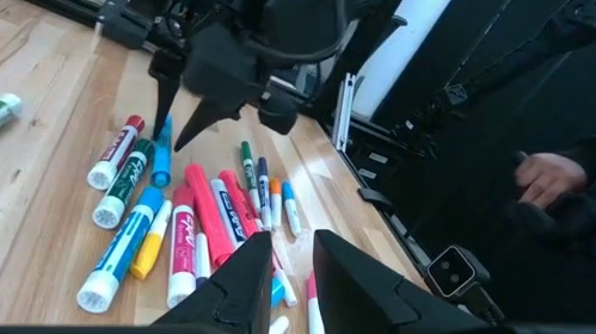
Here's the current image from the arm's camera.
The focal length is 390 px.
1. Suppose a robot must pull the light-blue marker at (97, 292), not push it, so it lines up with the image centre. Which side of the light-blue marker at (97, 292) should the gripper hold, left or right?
right
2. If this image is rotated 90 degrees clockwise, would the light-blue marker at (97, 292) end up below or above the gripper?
above
